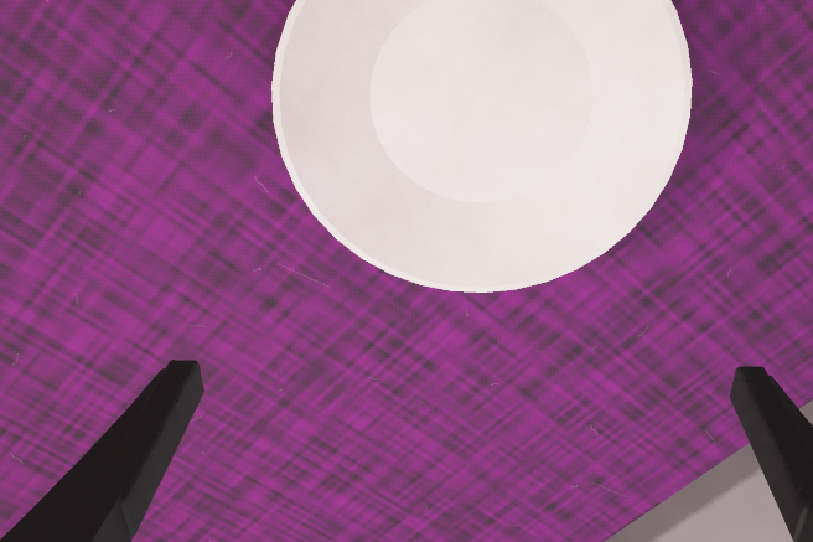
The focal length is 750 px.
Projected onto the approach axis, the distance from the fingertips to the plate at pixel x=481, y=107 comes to 19.5cm.
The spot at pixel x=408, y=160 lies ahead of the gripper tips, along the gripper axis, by 19.4cm.
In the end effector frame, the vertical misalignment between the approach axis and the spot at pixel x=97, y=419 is 18.5cm down.
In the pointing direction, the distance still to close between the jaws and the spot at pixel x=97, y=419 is 19.4cm.
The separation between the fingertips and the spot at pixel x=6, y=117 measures 27.5cm.
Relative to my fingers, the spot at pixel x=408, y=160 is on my left.
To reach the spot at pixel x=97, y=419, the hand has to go left.
